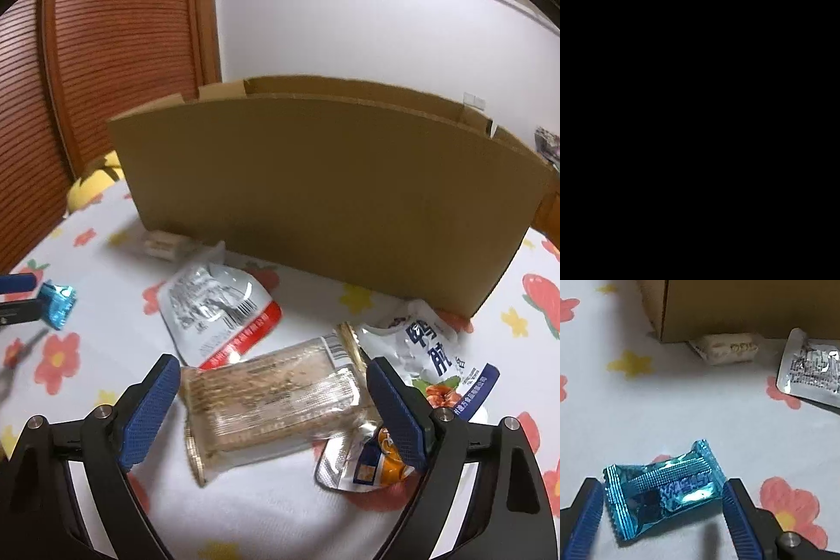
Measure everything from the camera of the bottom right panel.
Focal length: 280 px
1. The beige packet at (728, 347) less wide than 1 cm? (yes/no)
No.
2. What is the depth value of the beige packet at (728, 347)? Report lengths in centimetres.
20.3 cm.
3. Need the farther of the flowered blanket at (575, 402) and the shiny blue candy packet at (664, 495) from the camera.
The flowered blanket.
